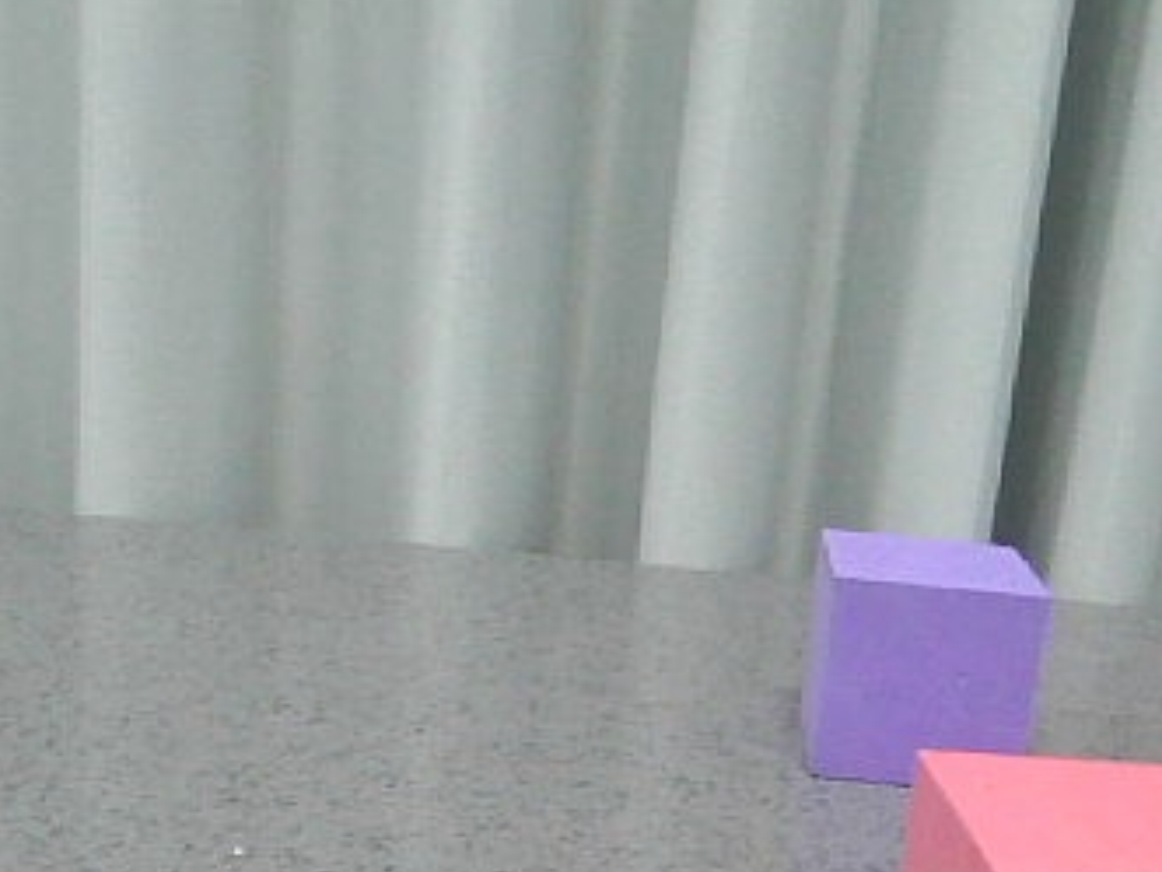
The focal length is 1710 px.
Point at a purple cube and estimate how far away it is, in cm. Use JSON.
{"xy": [929, 632], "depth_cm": 47.7}
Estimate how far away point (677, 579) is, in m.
0.69
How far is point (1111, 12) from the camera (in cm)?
68.3
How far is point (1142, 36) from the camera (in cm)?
67.5
